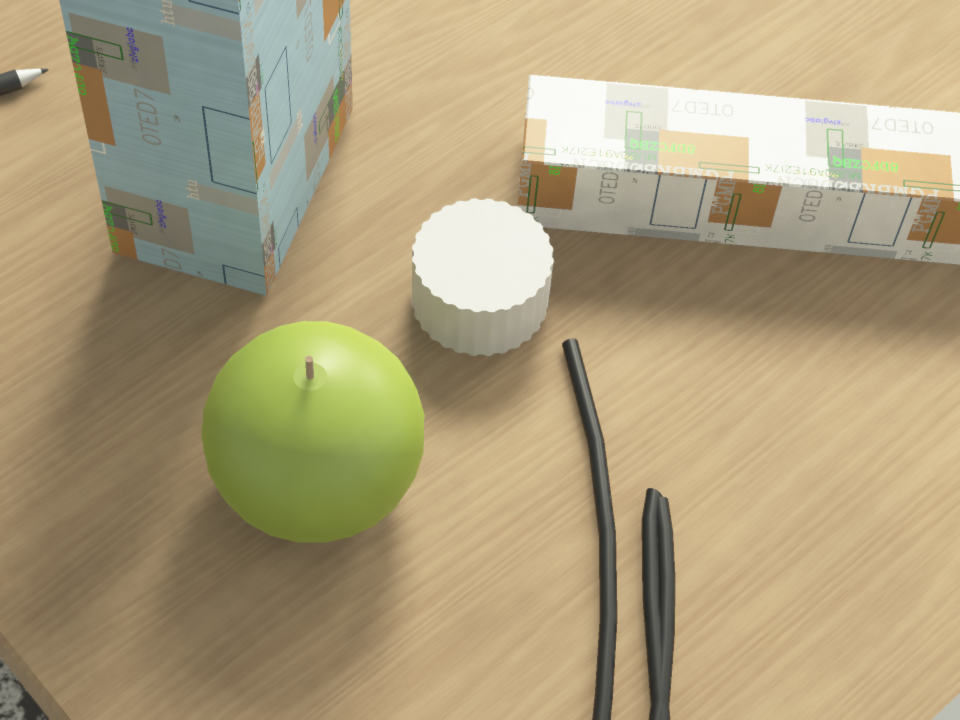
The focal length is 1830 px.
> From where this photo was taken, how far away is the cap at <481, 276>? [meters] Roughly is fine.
Roughly 0.66 metres.
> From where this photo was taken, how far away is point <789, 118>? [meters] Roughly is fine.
Roughly 0.69 metres.
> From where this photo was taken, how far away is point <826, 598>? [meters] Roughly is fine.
Roughly 0.63 metres.
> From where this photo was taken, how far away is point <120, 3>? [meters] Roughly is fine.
Roughly 0.57 metres.
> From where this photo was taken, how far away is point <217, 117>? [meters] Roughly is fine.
Roughly 0.61 metres.
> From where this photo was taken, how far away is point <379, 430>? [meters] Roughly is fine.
Roughly 0.59 metres.
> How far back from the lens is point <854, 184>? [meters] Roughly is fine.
Roughly 0.68 metres.
